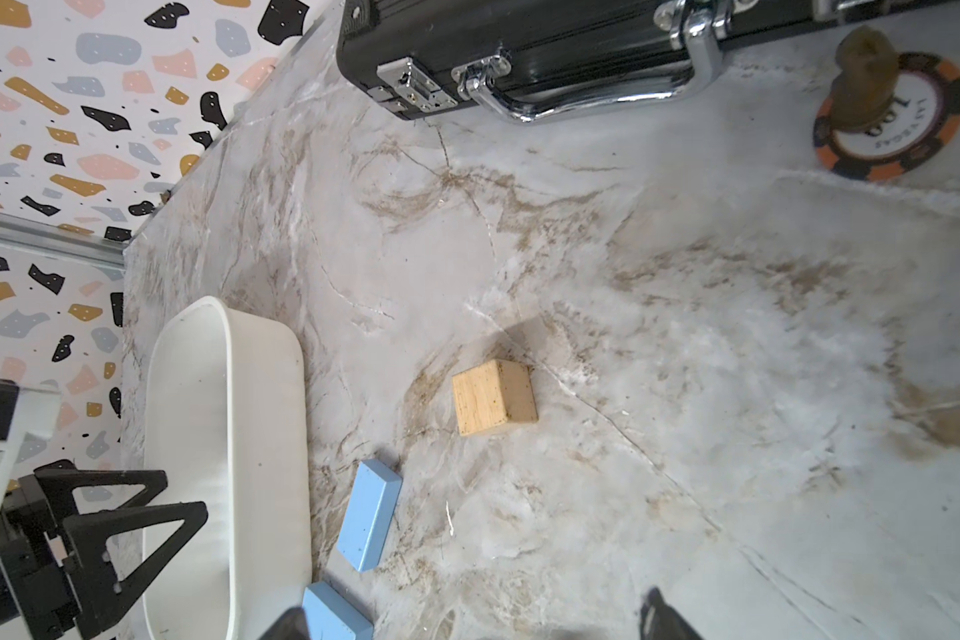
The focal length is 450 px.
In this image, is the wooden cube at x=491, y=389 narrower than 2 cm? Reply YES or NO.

NO.

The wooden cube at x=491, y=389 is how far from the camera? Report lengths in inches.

8.5

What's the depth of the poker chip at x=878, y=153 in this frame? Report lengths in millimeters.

155

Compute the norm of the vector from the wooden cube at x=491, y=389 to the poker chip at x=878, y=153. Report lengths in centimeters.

16.5

